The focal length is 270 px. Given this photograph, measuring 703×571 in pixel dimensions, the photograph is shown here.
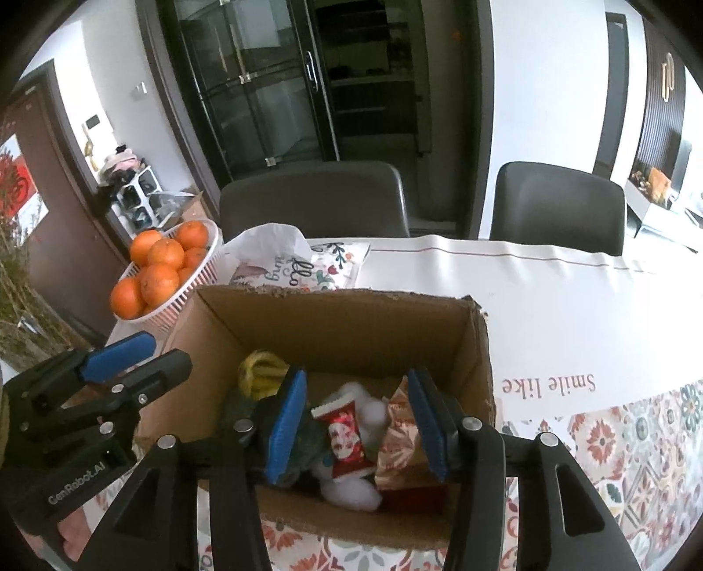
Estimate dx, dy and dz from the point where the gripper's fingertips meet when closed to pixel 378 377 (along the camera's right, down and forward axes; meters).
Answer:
(0.023, 0.044, 0.153)

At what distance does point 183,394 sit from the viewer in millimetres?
193

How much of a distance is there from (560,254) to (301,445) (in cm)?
48.4

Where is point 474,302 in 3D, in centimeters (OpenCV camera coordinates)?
(7.7, 0.0, 16.4)

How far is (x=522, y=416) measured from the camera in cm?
24.2

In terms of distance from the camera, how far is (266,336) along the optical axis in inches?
10.09

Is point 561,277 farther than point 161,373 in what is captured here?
Yes

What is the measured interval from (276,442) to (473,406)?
12.7 cm

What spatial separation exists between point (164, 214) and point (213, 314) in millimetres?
1537

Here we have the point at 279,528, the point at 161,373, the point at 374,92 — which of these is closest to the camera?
the point at 161,373

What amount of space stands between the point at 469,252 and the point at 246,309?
344 millimetres

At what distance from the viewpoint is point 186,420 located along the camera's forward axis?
0.19 m

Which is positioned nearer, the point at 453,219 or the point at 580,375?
the point at 580,375

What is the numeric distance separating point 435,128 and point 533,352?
4.228 ft

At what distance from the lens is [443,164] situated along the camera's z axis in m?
1.28

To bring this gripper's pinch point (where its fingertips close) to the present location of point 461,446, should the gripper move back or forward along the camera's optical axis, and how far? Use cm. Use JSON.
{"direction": "back", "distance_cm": 6.0}

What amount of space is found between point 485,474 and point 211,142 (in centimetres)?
171.1

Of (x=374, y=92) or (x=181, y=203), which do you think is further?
(x=374, y=92)

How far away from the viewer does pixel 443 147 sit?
120.6cm

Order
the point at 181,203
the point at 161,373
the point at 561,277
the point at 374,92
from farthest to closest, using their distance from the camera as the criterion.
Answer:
the point at 374,92, the point at 181,203, the point at 561,277, the point at 161,373

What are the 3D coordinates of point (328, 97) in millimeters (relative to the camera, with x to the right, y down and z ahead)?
(-125, -958, 995)

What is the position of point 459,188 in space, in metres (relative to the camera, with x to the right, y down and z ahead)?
(0.587, -0.647, 1.358)

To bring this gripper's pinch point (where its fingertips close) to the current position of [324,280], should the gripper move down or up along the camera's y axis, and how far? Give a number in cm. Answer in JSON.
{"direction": "up", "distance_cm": 6.4}

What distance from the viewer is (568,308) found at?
311 millimetres

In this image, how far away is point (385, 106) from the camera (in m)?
2.30

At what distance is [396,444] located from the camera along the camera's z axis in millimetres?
172

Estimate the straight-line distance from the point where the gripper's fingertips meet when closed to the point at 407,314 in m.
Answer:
0.07
